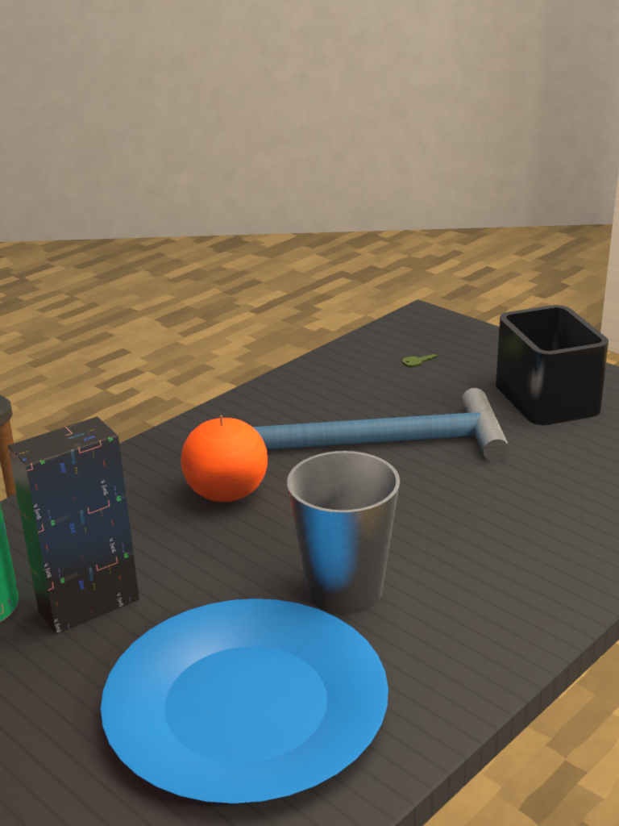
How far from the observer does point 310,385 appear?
4.234 ft

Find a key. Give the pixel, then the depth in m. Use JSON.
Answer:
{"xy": [417, 360], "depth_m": 1.331}

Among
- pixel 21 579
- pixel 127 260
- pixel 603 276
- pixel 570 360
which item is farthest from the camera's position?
pixel 127 260

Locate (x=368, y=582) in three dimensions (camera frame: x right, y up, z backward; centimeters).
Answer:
(4.9, -14.0, -92.0)

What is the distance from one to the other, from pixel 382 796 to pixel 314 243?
10.247 feet

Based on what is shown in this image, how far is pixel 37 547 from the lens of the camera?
88.5cm

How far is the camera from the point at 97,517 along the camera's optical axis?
89.7 centimetres

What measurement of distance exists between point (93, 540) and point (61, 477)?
0.07 m

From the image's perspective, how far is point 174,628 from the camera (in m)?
0.90

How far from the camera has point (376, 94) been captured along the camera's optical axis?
11.922 feet

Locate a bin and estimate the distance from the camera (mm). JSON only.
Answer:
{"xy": [550, 373], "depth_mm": 1167}

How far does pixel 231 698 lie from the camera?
84.6 cm

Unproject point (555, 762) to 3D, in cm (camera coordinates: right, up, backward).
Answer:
(38.7, -54.9, -175.4)

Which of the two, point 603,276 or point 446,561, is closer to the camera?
point 446,561

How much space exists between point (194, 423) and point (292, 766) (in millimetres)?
517

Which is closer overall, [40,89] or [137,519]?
[137,519]

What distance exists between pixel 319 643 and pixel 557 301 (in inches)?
101.23

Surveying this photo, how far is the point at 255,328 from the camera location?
125.62 inches

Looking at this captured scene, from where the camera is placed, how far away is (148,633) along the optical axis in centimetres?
89.6
